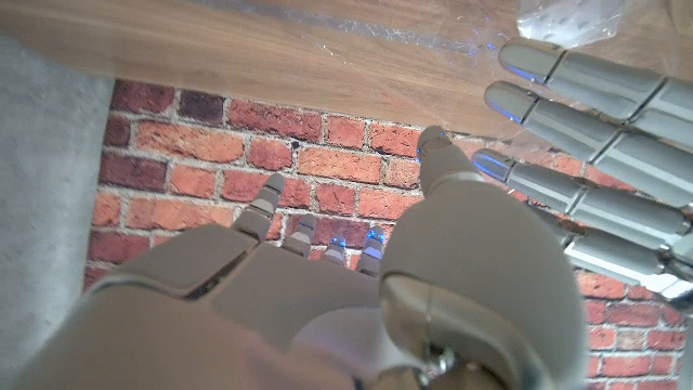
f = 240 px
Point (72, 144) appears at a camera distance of 47.3 centimeters.
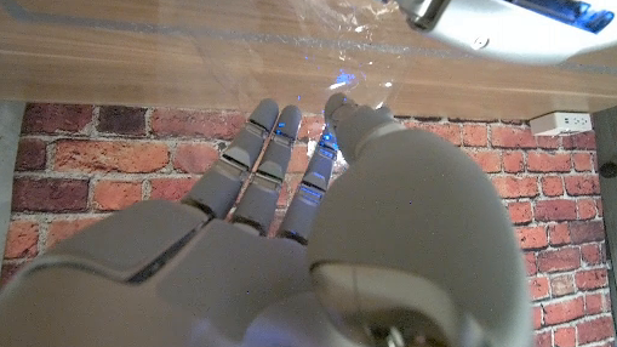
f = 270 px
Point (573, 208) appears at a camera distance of 82.8 centimeters.
